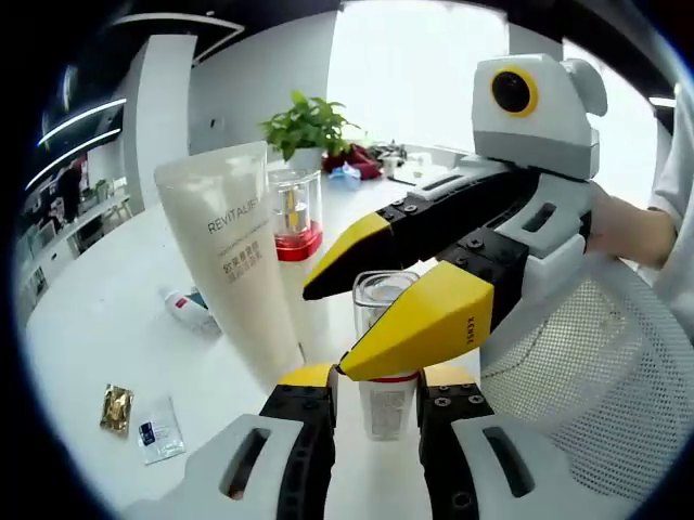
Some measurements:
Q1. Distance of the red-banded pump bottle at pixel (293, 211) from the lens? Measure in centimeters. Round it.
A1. The camera is 12 centimeters from the red-banded pump bottle at pixel (293, 211).

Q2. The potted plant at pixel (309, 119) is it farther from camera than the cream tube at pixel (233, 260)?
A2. Yep

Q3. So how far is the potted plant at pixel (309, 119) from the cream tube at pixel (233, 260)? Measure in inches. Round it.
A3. They're about 34 inches apart.

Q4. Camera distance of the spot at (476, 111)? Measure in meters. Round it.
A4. Roughly 0.10 meters from the viewpoint.

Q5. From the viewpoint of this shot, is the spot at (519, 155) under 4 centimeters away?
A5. Nope

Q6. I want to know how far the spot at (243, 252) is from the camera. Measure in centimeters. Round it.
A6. It's roughly 8 centimeters from the lens.

